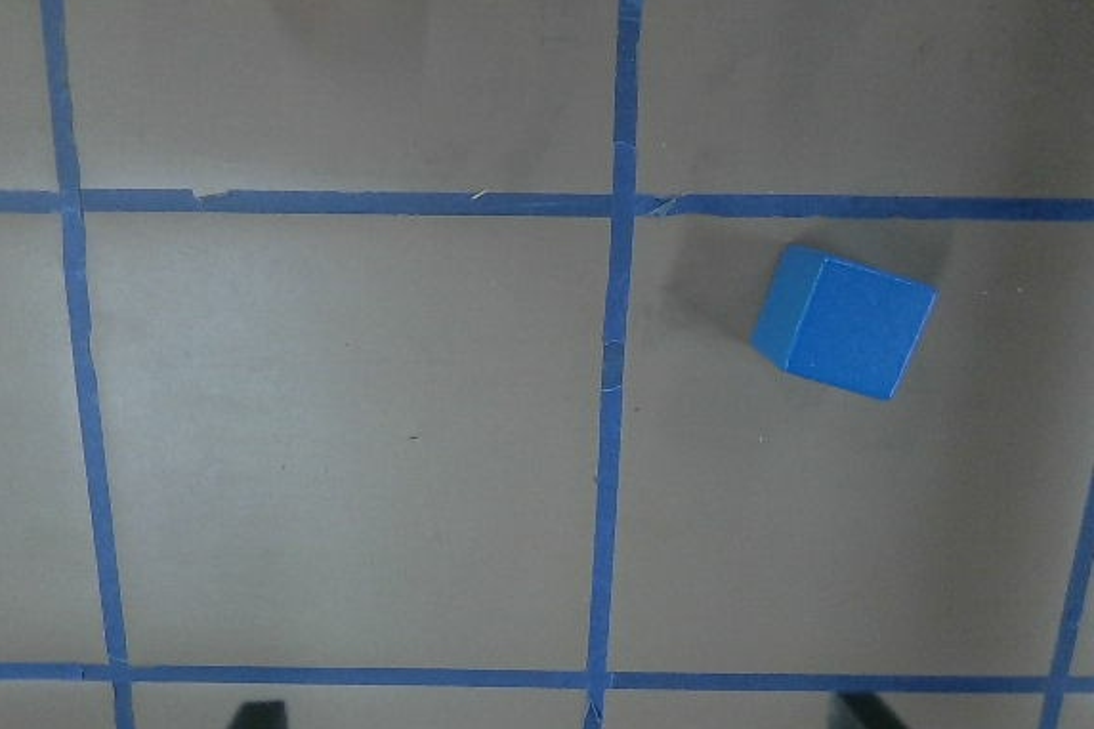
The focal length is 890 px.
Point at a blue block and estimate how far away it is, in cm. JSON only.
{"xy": [841, 321], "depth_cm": 35.3}
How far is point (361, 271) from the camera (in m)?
0.40
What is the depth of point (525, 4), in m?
0.37
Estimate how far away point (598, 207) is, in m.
0.39
